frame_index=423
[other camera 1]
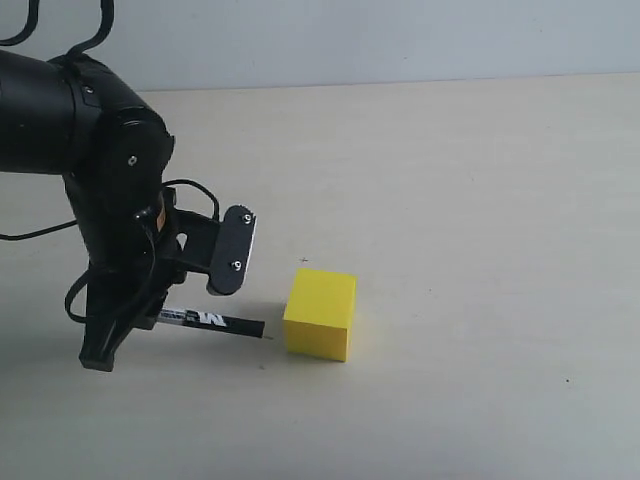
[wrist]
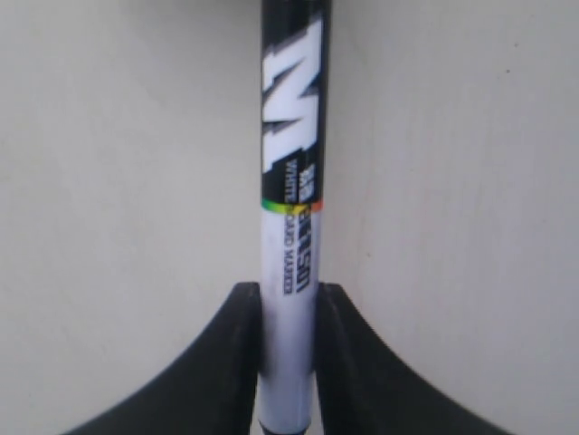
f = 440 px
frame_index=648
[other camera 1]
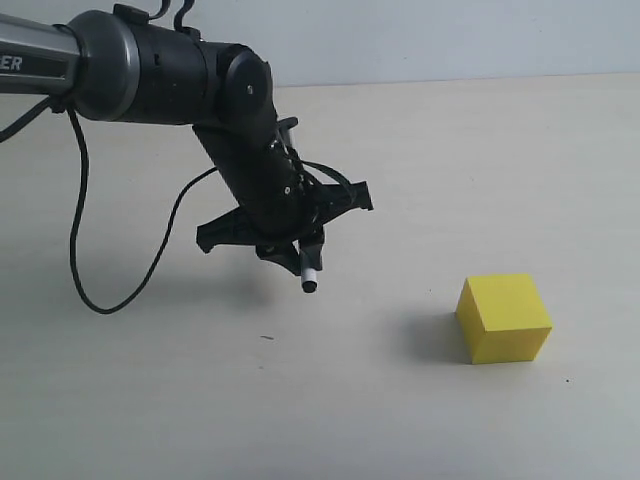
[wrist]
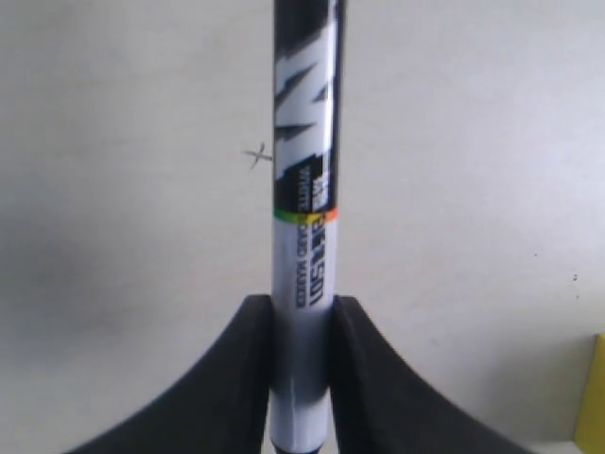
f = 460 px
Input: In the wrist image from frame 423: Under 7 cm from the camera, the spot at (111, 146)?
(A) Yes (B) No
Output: (B) No
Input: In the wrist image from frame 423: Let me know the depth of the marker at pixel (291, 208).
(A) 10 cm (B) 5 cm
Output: (A) 10 cm
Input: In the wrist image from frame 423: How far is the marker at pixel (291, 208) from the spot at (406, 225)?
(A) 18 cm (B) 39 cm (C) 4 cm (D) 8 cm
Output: (D) 8 cm
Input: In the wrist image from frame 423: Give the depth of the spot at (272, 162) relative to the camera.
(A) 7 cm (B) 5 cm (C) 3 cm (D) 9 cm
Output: (D) 9 cm
